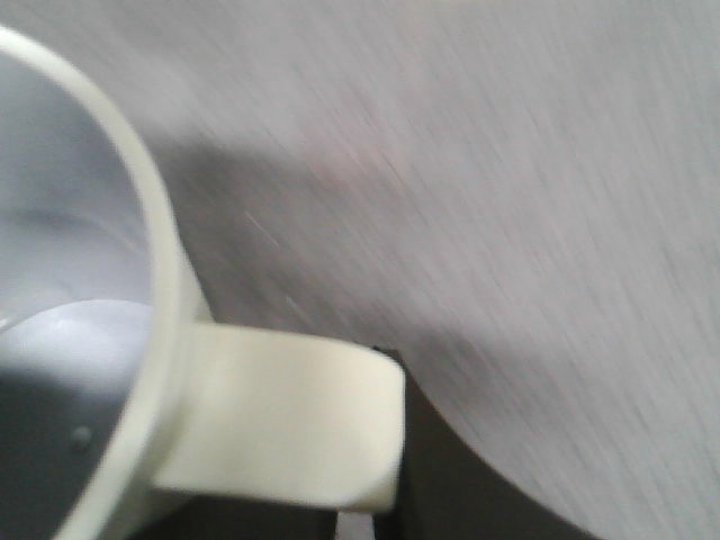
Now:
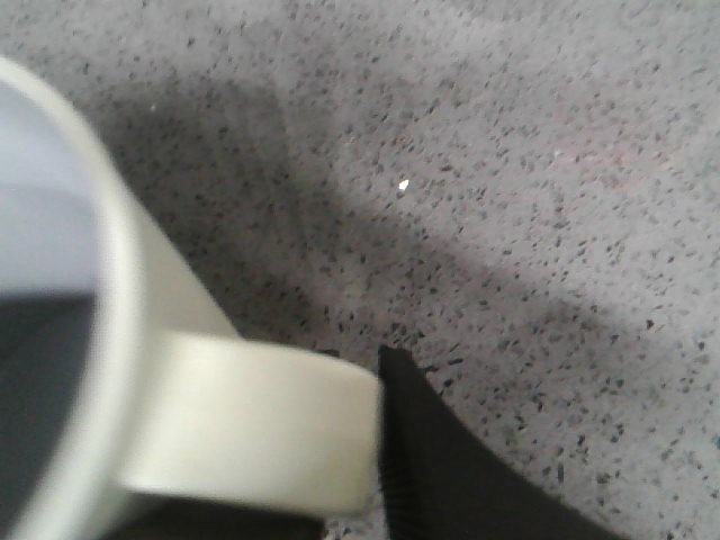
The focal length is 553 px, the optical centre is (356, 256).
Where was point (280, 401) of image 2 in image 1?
moved
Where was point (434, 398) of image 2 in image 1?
on the gripper
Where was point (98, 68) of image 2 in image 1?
out of view
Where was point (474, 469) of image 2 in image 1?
on the gripper
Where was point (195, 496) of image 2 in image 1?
on the gripper
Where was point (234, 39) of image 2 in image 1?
out of view
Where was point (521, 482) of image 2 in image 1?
on the gripper
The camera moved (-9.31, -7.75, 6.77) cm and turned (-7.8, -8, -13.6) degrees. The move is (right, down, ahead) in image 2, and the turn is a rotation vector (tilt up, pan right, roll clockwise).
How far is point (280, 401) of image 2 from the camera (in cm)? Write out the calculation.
Match in image 1: it moved, so can't triangulate
Estimated depth ≈ 7.4 cm
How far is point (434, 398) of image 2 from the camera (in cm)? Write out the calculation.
Match in image 1: it moves with the camera, so can't triangulate
Estimated depth ≈ 9.2 cm
